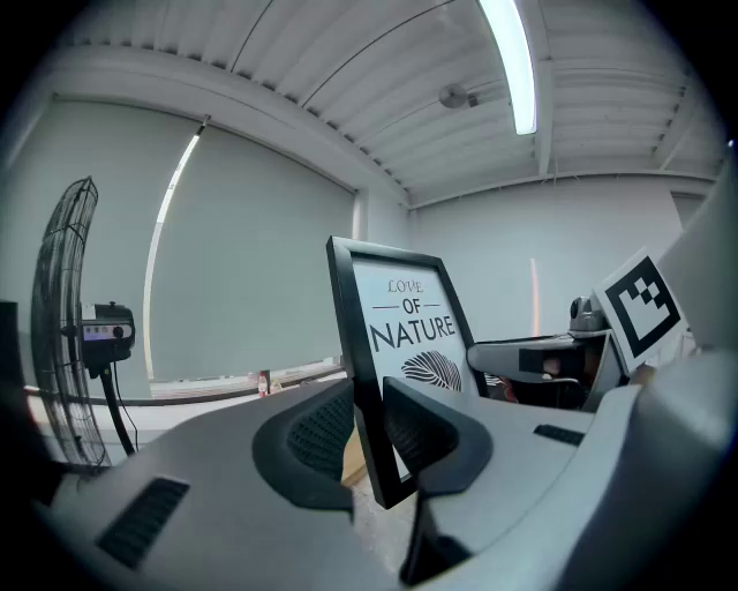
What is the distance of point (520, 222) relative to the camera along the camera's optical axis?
80.98 inches

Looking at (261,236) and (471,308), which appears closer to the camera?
(261,236)

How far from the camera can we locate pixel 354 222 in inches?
92.27

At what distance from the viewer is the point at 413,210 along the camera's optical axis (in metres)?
3.11

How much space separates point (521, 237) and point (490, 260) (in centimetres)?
60.7

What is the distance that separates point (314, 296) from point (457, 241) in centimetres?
239.8

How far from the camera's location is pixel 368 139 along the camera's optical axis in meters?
1.77

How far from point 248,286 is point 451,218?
121.64 inches

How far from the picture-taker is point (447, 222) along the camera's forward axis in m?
2.77

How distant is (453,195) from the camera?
253.7 centimetres

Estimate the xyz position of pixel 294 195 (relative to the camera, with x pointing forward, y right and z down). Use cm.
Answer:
(165.6, -82.0, -106.3)

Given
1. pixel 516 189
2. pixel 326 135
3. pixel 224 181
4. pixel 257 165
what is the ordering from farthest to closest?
pixel 516 189
pixel 326 135
pixel 257 165
pixel 224 181

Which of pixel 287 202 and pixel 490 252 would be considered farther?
pixel 490 252

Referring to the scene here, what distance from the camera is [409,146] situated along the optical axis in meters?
1.86

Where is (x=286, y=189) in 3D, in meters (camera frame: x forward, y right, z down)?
(1.582, -0.887, -1.100)

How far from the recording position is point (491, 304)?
2338 mm

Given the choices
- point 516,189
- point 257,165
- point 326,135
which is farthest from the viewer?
point 516,189

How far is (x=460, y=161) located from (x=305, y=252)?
2524 millimetres

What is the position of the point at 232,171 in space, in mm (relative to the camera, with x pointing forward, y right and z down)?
(1141, -1257, -1116)

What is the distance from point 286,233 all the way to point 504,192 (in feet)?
10.63

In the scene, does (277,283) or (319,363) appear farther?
(319,363)

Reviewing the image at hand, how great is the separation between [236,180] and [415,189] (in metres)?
2.74

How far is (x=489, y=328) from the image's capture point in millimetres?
2336
